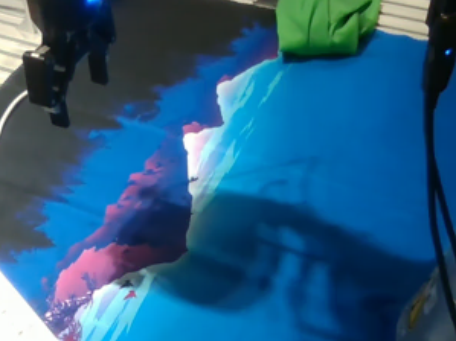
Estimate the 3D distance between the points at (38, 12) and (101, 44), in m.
0.102
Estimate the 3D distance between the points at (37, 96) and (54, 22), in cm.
8.2
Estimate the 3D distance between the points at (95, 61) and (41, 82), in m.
0.122
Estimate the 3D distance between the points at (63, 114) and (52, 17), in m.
0.115
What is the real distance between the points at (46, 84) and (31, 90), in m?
0.024
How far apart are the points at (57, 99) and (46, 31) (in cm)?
7.4
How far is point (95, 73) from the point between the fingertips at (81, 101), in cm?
4.4
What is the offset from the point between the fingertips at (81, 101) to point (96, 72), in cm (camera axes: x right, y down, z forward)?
1.7, -3.8, 1.5
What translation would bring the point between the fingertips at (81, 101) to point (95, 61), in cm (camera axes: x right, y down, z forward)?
1.6, -4.8, 0.4
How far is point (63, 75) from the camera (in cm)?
76.0
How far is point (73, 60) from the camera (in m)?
0.760
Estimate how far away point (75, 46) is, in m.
0.751
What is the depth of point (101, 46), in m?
0.804
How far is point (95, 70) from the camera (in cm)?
84.9
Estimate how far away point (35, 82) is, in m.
0.740
